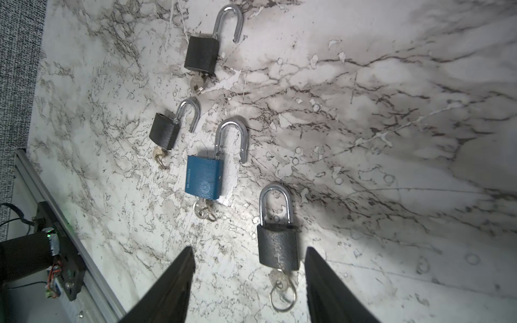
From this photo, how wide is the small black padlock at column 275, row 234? approximately 1 inch
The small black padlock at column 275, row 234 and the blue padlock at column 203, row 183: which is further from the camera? the blue padlock
